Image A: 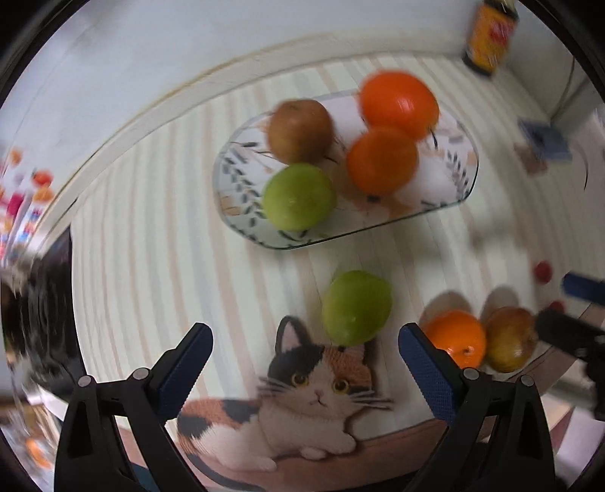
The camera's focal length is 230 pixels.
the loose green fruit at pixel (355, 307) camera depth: 16 centimetres
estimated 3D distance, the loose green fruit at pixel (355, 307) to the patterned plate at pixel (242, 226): 12 centimetres
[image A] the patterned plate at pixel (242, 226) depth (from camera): 20 centimetres
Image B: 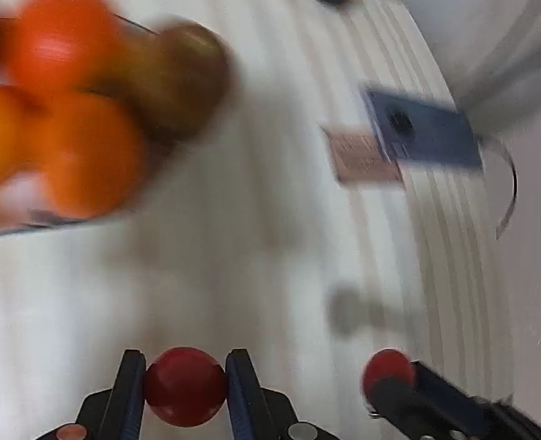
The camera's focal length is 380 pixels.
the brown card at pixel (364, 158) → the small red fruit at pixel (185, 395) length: 27 centimetres
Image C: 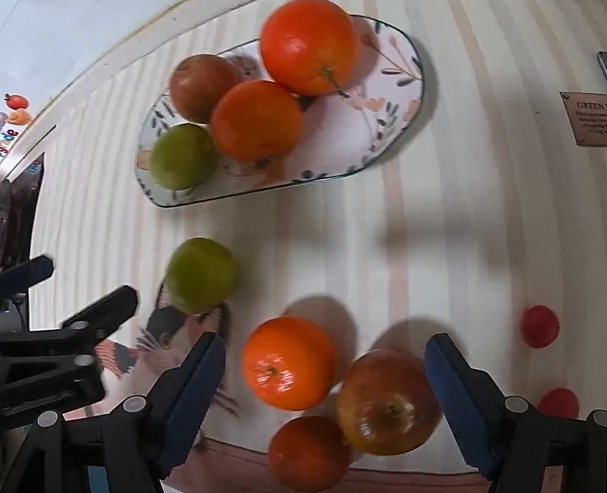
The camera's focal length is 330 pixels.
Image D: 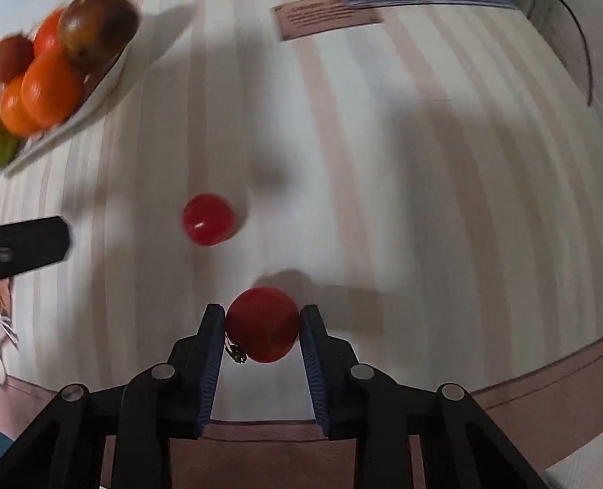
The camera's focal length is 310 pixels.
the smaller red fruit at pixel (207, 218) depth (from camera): 15 centimetres
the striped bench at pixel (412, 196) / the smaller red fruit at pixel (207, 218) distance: 10 centimetres
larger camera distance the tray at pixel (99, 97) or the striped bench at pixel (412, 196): the tray
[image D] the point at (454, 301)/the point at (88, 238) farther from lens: the point at (88, 238)
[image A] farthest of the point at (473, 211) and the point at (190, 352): the point at (473, 211)
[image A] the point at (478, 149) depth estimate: 21 centimetres
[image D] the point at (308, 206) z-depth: 15 centimetres
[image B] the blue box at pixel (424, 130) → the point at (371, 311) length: 20 centimetres
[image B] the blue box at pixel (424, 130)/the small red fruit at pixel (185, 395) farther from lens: the blue box
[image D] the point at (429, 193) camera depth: 14 centimetres
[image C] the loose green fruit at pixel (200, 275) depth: 22 centimetres
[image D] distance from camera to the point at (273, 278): 15 centimetres
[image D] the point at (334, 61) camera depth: 17 centimetres
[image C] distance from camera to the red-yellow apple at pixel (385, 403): 15 centimetres
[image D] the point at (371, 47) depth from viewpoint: 17 centimetres
